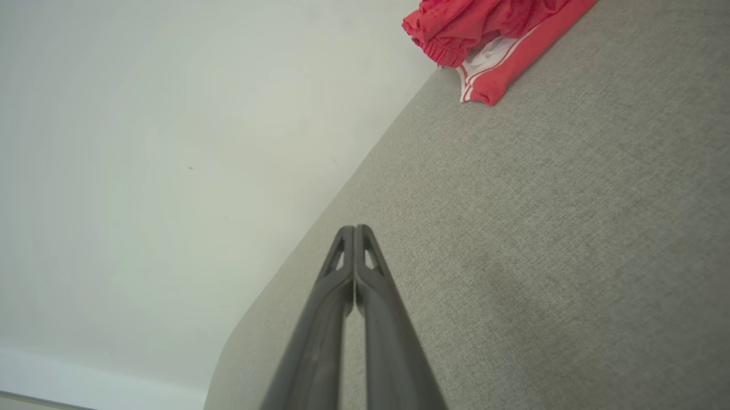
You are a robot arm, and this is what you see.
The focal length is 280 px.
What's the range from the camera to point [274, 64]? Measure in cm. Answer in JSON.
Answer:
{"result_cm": 50.8}
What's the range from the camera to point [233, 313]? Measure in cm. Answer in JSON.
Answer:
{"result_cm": 82.5}
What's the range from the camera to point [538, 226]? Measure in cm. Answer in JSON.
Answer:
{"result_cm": 17.1}
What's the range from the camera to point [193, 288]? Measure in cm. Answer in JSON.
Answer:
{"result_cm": 76.0}
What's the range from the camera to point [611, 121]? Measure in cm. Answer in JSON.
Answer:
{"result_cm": 16.0}
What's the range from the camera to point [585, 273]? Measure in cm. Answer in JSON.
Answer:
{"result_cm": 13.9}
